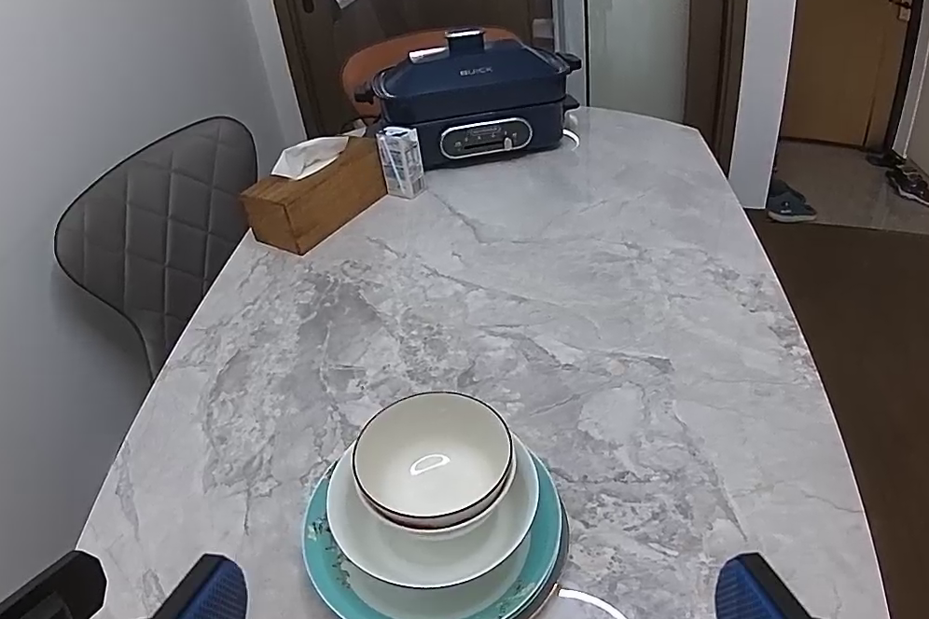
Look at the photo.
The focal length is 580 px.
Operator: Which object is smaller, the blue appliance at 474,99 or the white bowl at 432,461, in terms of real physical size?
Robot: The white bowl.
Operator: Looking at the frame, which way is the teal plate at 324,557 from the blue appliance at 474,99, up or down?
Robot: Down.
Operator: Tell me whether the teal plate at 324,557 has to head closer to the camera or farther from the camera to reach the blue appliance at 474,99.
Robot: Farther.
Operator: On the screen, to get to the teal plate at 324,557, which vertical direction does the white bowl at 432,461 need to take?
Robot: Down.
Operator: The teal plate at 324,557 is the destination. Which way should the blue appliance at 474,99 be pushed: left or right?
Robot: Left.
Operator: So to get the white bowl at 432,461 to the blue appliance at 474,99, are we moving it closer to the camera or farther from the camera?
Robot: Farther.
